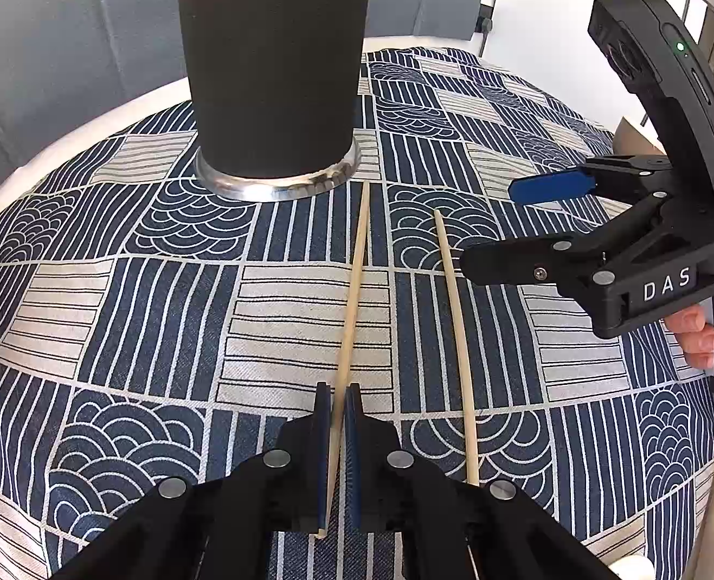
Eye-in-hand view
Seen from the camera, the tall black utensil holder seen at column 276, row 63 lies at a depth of 12.8 cm.
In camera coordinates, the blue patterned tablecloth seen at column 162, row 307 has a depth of 13.9 cm.
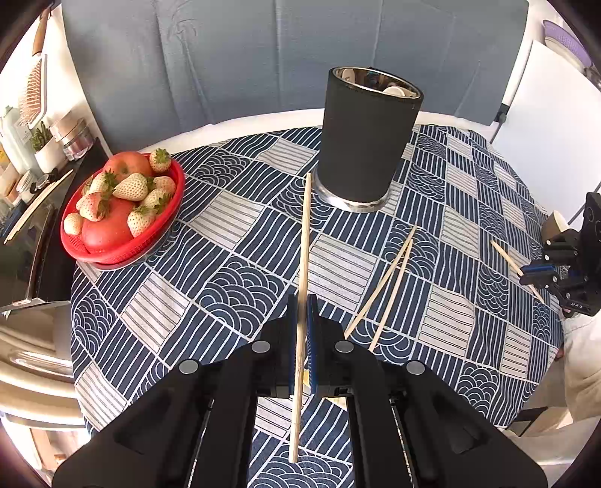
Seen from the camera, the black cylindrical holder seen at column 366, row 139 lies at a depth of 21.2 cm.
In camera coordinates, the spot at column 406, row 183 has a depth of 33.3 cm.
